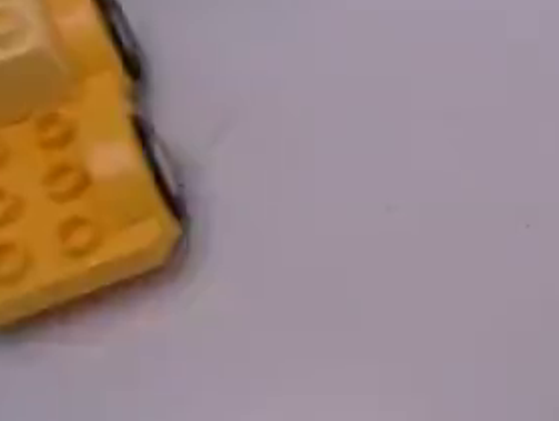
**Question:** Nearer to camera: the point at (181,375), or the point at (185,151)?
a) the point at (185,151)
b) the point at (181,375)
**Answer:** b)

**Question:** Nearer to camera: the point at (83,195), or the point at (285,113)?
a) the point at (285,113)
b) the point at (83,195)
**Answer:** b)

**Question:** Let me know the depth of the point at (259,145).
a) 0.121 meters
b) 0.216 meters
c) 0.383 meters
d) 0.068 meters
**Answer:** b)

**Question:** Find the distance between the point at (473,79) and the camera.
a) 0.213 meters
b) 0.148 meters
**Answer:** a)

